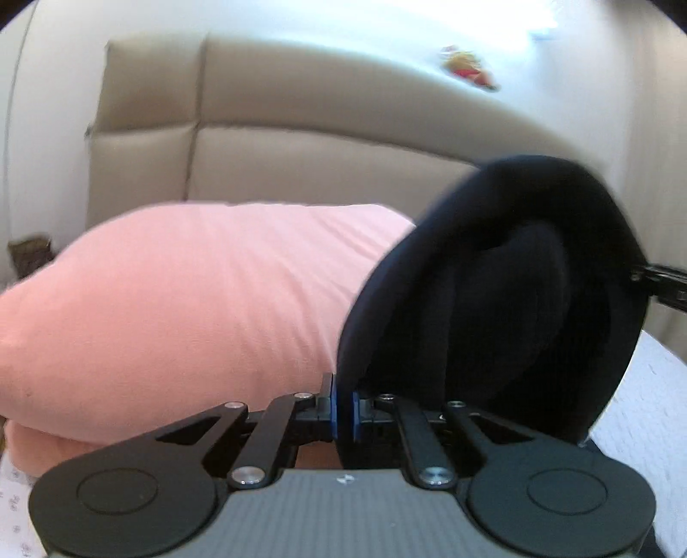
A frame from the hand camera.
(1) Which has more distance from the camera: the surface at (x=139, y=100) or the surface at (x=518, y=72)? Tell me briefly.
Solution: That's the surface at (x=518, y=72).
(2) Work out which of the surface at (x=486, y=54) and the surface at (x=213, y=90) is closer to the camera. Tell me briefly.
Solution: Should be the surface at (x=213, y=90).
(3) Tell me which of the surface at (x=242, y=458) and the surface at (x=297, y=179) is more distant from the lens. Tell me briefly.
Solution: The surface at (x=297, y=179) is deeper.
(4) Please compute the straight-line distance between the surface at (x=139, y=100) and the surface at (x=297, y=179). In m, please. Tell me briefly.
Solution: 0.477 m
(5) Find the distance between the surface at (x=428, y=506) and the camera. In m, please. Tell me briefly.
Solution: Around 0.049 m.
